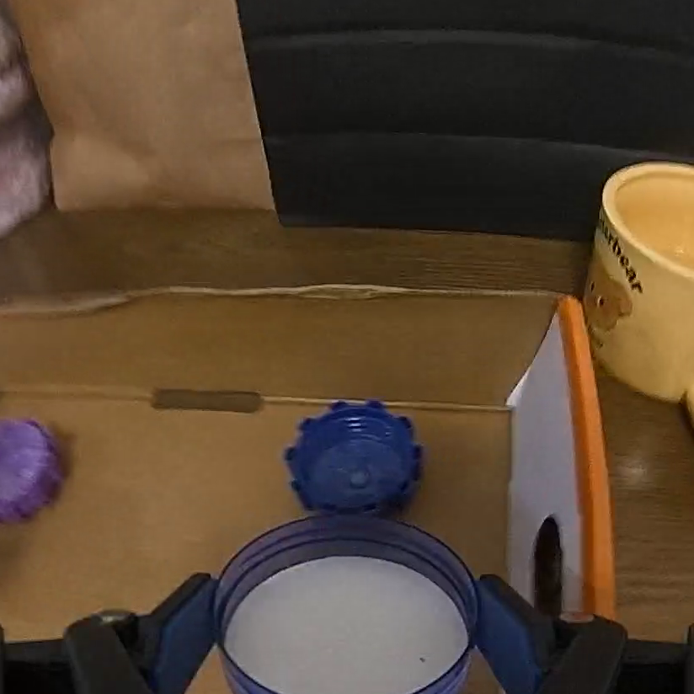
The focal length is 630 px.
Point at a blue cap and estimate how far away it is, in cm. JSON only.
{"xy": [356, 456], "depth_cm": 25.1}
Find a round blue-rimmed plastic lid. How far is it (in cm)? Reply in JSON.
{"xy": [366, 662], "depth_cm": 12.2}
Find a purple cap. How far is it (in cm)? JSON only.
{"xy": [10, 472], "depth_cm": 26.8}
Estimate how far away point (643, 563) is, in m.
0.226
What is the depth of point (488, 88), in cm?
28.9
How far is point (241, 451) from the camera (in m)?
0.283
